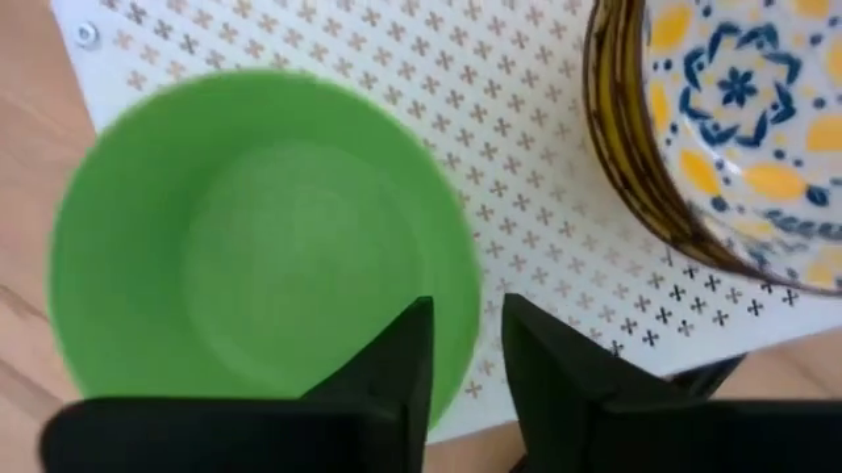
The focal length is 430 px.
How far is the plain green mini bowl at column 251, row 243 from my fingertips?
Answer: approximately 78 mm
